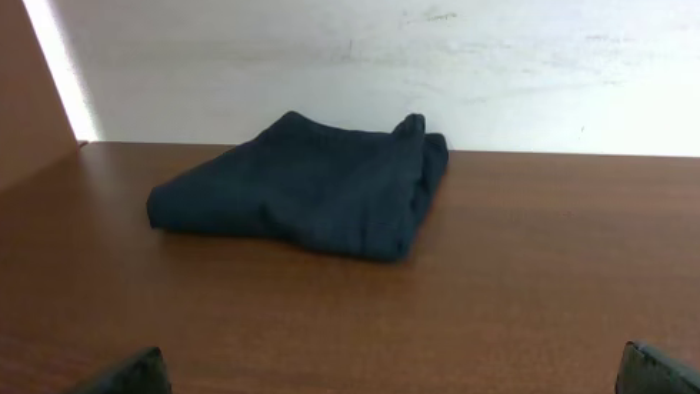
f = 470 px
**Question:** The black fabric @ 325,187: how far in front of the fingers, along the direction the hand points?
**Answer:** 36.3 centimeters

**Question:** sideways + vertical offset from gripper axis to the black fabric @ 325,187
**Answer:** left: 7.4 centimeters, then down: 12.1 centimeters

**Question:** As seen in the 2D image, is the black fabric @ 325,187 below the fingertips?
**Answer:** no

